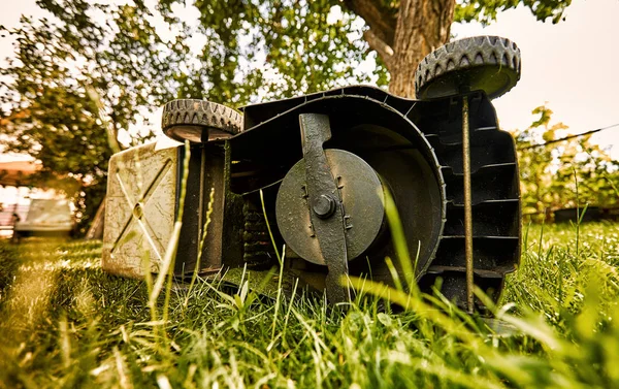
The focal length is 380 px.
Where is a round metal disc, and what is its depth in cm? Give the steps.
Location: (352, 198)
Edges: (279, 227), (382, 186)
Size in pixels = √((382 - 279)² + (227 - 186)²) = 111 px
True size ≈ 22.4 cm
Distance from the camera = focal length × true size / size in pixels = 380 × 22.4 / 111 = 76.7 cm
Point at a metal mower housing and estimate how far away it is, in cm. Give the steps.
Location: (328, 193)
Edges: (108, 199), (517, 187)
Size in pixels = √((517 - 108)² + (199 - 187)²) = 409 px
True size ≈ 87.2 cm
Distance from the camera = focal length × true size / size in pixels = 380 × 87.2 / 409 = 81.0 cm
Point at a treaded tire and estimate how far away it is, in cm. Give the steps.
Location: (469, 68)
Edges: (415, 78), (519, 59)
Size in pixels = √((519 - 415)² + (78 - 59)²) = 106 px
True size ≈ 18.1 cm
Distance from the camera = focal length × true size / size in pixels = 380 × 18.1 / 106 = 64.9 cm
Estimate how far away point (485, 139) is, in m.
0.746
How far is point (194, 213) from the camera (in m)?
1.074
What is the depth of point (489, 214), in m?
0.739
